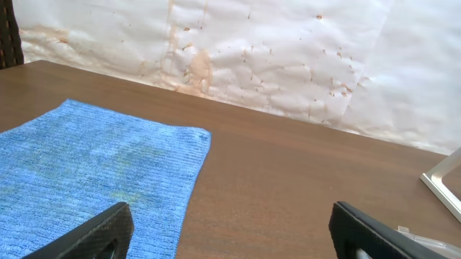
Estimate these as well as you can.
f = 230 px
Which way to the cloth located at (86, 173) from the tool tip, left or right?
Left
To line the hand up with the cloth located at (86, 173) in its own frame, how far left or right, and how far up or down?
20.0 cm left, 11.8 cm down
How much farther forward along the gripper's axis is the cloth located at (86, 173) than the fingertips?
Approximately 17.2 cm
